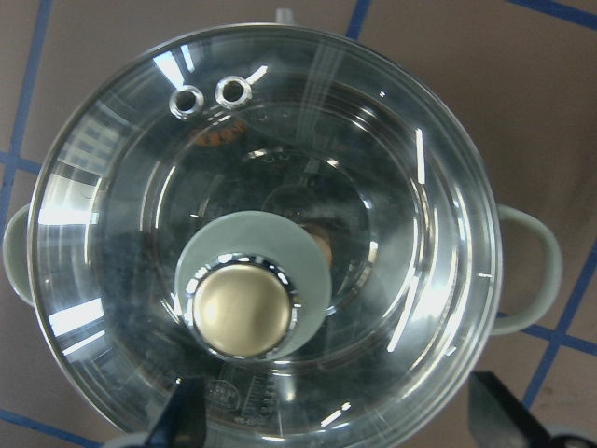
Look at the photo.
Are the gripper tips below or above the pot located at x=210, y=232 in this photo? Below
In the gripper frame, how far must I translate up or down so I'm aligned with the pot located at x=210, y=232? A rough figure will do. Up 5 cm
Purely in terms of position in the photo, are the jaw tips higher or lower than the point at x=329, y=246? Lower
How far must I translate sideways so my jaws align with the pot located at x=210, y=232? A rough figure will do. Left 5 cm
